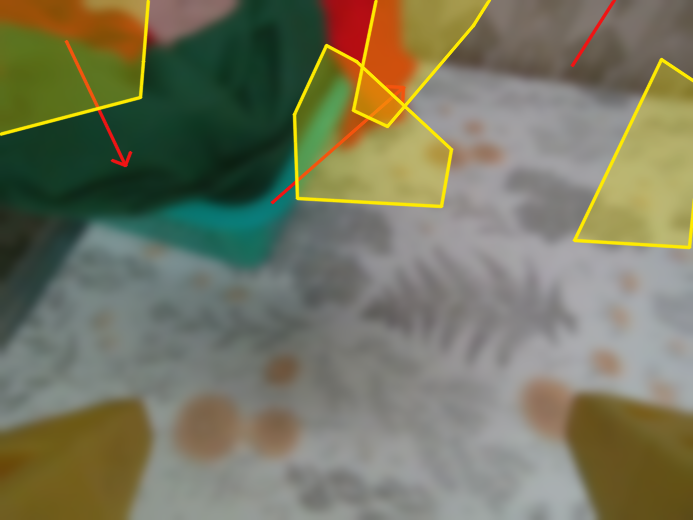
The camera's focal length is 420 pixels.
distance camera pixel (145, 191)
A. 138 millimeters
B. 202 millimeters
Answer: B
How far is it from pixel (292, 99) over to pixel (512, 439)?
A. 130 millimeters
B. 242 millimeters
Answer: B
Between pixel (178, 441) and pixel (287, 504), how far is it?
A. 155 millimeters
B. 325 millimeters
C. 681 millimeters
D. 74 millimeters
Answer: D
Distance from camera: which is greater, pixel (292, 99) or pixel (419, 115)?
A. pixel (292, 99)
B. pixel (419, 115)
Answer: B
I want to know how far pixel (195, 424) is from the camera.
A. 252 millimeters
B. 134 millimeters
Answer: A
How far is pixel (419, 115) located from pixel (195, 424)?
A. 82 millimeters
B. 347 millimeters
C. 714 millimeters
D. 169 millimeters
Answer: B
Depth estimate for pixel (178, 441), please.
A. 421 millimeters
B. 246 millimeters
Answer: B
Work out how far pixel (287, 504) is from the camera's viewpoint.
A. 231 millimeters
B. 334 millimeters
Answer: A
